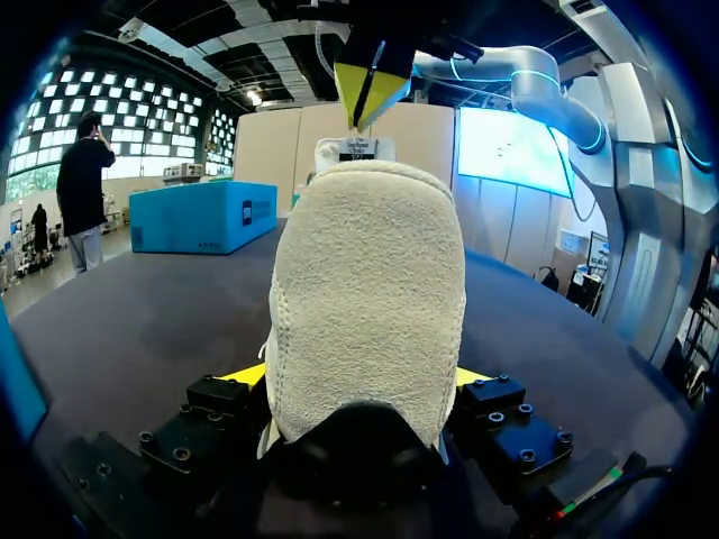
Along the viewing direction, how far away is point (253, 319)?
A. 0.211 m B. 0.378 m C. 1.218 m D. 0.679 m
A.
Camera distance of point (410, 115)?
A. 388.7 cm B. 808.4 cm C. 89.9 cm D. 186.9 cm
D.
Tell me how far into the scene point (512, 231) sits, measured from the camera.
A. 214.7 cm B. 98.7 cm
A.
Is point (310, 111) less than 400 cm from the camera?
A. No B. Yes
B.
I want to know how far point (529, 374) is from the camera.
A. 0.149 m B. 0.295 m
A.
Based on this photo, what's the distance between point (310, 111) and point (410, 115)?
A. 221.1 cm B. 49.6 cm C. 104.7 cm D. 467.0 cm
C.
